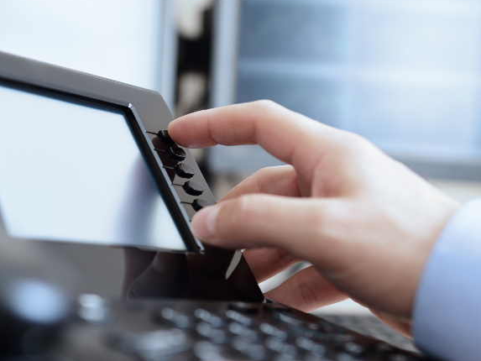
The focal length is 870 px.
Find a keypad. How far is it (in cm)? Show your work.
Position in the image: (258, 338)
Endpoints: (112, 323), (417, 357)
Apparent size = √((417 − 112)² + (357 − 323)²) = 307 px
Actual size ≈ 12.4 cm
Distance from the camera = focal length × actual size / apparent size = 870 × 12.4 / 307 = 35.1 cm
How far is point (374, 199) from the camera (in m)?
0.454
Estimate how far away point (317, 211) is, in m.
0.443
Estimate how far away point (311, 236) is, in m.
0.448
